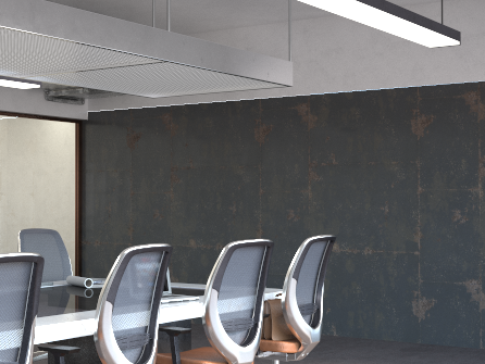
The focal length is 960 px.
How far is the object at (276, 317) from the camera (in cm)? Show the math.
Edge pixels: (278, 296), (278, 340)
True span ≈ 29.5 cm
Apparent span = 340 - 296 = 44 px
Distance from the camera = focal length · true span / apparent span = 960 · 29.5 / 44 = 643.6 cm
